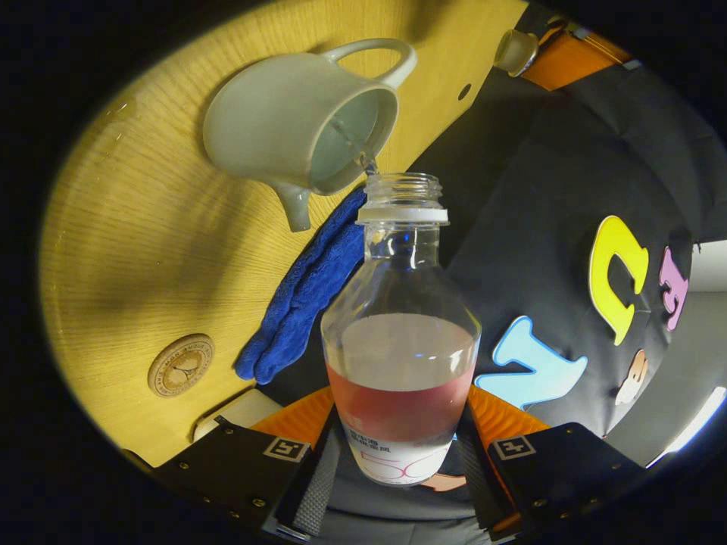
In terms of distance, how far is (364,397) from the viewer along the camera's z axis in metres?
0.073

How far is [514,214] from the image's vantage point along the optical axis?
0.402 meters

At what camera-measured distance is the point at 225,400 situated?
0.951 feet

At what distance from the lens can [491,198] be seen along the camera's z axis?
0.412 metres

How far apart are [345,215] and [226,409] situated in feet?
1.220

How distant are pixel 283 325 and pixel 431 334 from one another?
273 millimetres

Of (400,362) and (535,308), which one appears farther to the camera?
(535,308)

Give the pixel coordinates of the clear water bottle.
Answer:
(400,333)

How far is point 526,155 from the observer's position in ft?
1.360

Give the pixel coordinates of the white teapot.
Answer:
(276, 121)

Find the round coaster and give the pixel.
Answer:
(181,365)

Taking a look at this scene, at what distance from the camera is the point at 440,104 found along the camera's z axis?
0.289 metres

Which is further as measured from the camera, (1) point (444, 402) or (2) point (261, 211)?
(2) point (261, 211)

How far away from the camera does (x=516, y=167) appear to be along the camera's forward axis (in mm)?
414

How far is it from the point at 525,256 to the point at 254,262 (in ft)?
1.491

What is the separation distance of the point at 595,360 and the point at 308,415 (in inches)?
27.01

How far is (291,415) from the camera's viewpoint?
0.091m

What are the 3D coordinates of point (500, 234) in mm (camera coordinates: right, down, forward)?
(260, -86, 402)

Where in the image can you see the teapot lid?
[516, 51]

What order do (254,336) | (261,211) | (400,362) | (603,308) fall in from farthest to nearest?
(603,308) → (254,336) → (261,211) → (400,362)

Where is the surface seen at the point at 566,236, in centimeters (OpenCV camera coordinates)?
(43.9, -9.6, 38.2)
